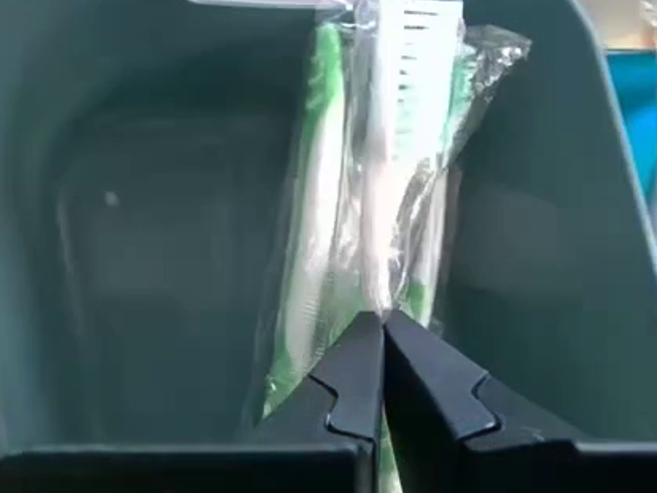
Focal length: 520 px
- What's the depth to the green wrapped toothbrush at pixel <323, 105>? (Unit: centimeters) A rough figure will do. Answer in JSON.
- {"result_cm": 12}
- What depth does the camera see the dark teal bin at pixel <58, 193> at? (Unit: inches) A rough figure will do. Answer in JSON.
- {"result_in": 6}
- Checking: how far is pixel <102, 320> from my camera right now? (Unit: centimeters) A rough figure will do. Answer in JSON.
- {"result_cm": 14}
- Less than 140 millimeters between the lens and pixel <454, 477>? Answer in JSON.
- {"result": true}
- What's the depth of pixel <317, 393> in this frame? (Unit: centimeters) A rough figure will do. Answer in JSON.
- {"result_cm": 7}
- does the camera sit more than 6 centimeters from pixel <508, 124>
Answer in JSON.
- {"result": true}
